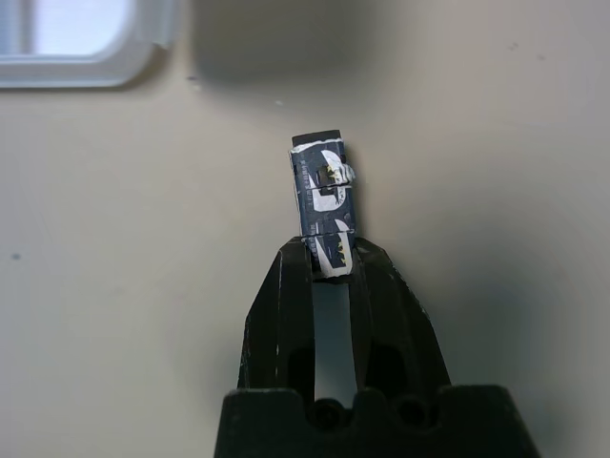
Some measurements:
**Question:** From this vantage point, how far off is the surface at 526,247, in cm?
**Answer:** 11.7 centimeters

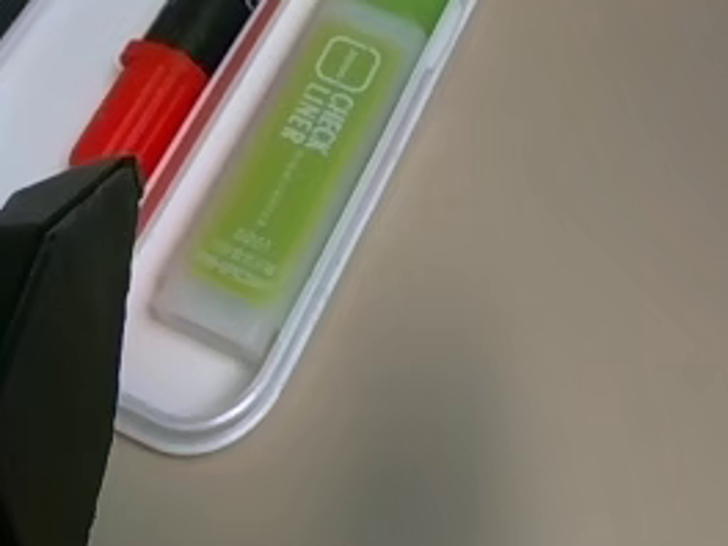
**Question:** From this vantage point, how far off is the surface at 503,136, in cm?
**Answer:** 24.0 centimeters

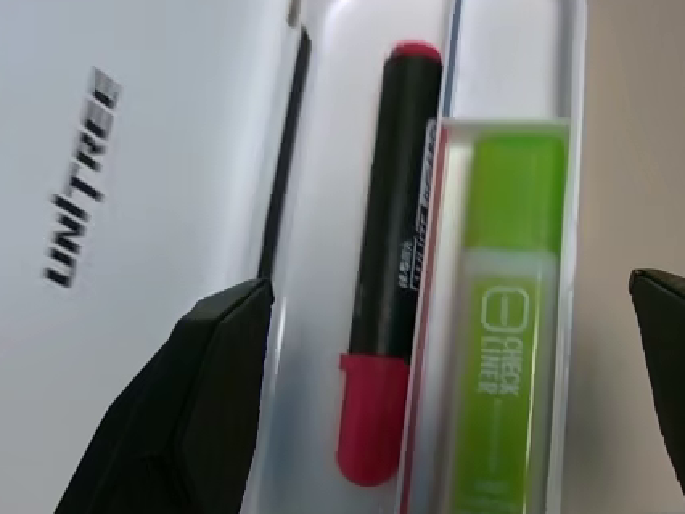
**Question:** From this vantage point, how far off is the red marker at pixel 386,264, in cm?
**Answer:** 17.4 centimeters

